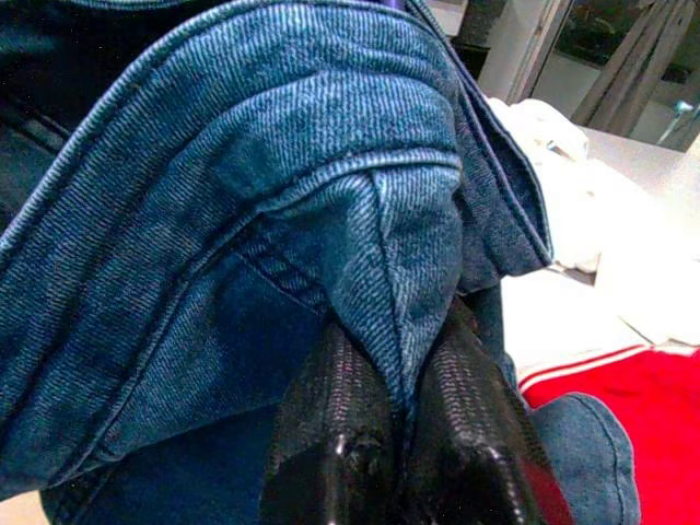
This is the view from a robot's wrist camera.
(1) If I'm looking through this camera, how far away is the point at column 424, row 232, in centimeters? A rough figure will do.
Solution: 7 centimeters or so.
(2) If I'm looking through this camera, how far away is the point at column 254, row 260, in centimeters? A rough figure will do.
Solution: 10 centimeters or so.
(3) If I'm looking through this camera, how far away is the point at column 368, row 372, in centimeters? A rough figure will do.
Solution: 6 centimeters or so.
(4) If I'm looking through this camera, how far away is the point at column 188, row 396, in centimeters? A rough figure will do.
Solution: 10 centimeters or so.
(5) If I'm looking through this camera, how far away is the point at column 566, row 360, in centimeters? A rough figure will do.
Solution: 30 centimeters or so.
(6) If I'm looking through this camera, how far away is the point at column 137, row 62, in centimeters? A rough figure will do.
Solution: 7 centimeters or so.
